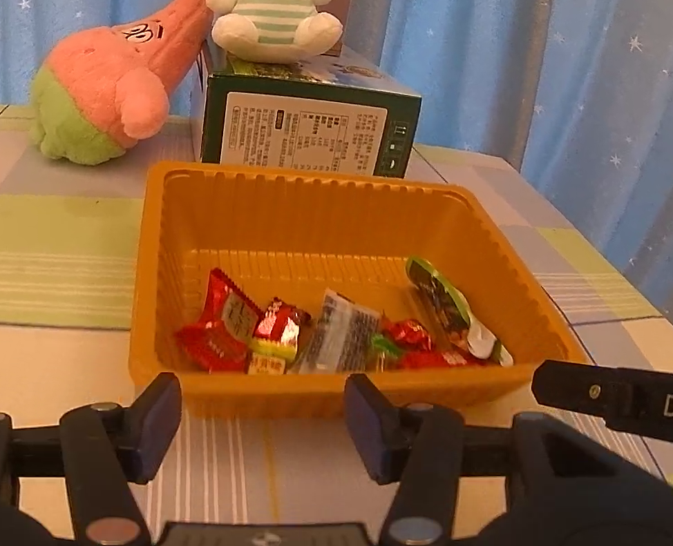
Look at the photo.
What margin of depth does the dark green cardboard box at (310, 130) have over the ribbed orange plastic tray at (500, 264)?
Around 0.076 m, I think.

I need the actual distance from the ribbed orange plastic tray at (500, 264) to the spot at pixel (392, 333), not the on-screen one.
The distance is about 0.107 m.

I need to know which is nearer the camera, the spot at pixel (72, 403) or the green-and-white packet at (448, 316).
The spot at pixel (72, 403).

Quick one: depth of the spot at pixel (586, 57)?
Looks like 0.758 m.

